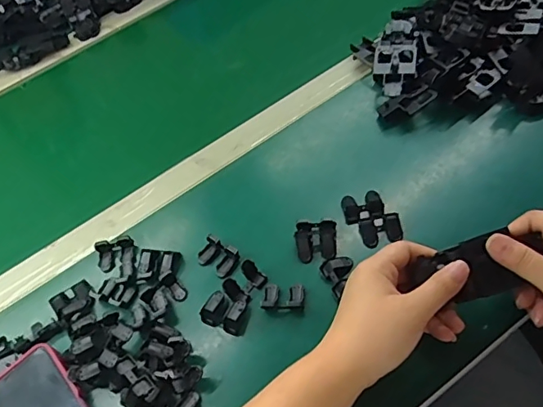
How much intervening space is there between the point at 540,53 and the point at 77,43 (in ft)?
1.97

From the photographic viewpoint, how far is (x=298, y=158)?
51.5 cm

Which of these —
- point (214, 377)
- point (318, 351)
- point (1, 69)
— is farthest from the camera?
point (1, 69)

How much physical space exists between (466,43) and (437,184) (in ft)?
0.48

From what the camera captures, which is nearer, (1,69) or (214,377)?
(214,377)

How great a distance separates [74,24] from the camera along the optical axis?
0.71m

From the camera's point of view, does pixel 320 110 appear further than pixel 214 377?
Yes

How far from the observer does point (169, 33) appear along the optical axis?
75.8cm

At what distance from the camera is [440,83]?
19.40 inches

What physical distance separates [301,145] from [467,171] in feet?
0.55

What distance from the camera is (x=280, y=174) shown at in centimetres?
50.2

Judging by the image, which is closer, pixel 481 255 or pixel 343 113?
pixel 481 255

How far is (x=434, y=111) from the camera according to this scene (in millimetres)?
512

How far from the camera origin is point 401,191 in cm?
47.6

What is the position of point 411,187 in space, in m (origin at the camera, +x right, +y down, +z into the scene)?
(0.136, -0.016, 0.477)

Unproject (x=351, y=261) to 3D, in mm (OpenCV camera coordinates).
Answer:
(71, 52, 439)

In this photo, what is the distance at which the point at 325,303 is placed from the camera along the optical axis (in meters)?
0.42

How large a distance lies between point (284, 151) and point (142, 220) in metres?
0.17

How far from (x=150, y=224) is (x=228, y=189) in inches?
3.46

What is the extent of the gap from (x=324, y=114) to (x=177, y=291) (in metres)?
0.25

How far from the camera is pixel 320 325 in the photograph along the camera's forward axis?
412mm

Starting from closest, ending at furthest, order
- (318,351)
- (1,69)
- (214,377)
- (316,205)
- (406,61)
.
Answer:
(318,351) → (214,377) → (316,205) → (406,61) → (1,69)

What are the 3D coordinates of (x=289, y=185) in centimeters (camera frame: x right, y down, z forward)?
(1.9, -1.9, 49.6)
